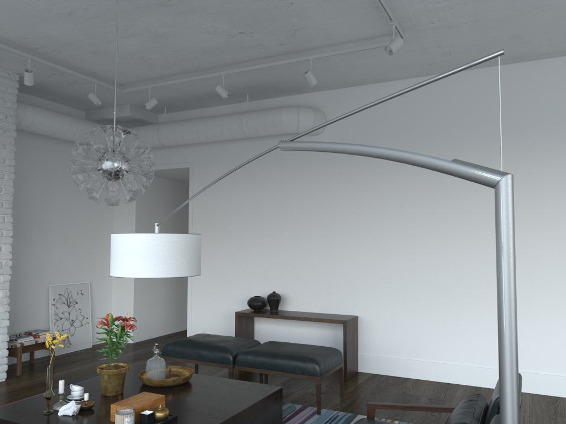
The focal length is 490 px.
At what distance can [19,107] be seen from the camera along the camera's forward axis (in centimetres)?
536

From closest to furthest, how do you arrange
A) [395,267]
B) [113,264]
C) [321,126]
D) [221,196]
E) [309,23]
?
[321,126]
[113,264]
[309,23]
[395,267]
[221,196]

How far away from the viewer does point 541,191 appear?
473 cm

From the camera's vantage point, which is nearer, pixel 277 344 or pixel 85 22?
pixel 85 22

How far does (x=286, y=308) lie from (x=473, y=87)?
3224mm

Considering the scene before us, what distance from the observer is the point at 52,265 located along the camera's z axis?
20.5 ft

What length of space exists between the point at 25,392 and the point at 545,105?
5.69 meters

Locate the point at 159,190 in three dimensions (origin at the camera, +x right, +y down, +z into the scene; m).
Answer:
(-1.89, -0.33, 7.50)

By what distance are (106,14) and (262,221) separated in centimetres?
300

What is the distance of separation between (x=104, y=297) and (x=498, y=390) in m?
5.78

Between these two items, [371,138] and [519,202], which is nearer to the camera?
[519,202]

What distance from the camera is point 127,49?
4.59m

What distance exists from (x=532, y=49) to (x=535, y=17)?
72 cm

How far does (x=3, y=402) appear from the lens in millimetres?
4342

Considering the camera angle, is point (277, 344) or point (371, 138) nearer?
point (277, 344)

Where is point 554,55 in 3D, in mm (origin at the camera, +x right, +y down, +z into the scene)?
(2596, -1501, 4694)

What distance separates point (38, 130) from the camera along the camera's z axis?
5.66 metres

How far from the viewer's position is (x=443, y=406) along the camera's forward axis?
9.90 ft

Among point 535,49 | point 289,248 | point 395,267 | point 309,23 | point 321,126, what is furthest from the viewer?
point 289,248

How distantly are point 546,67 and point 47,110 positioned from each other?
541 centimetres

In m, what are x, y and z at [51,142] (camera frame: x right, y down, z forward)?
(-2.96, -0.89, 6.27)

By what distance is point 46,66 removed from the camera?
16.5ft

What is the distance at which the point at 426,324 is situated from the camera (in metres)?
5.13
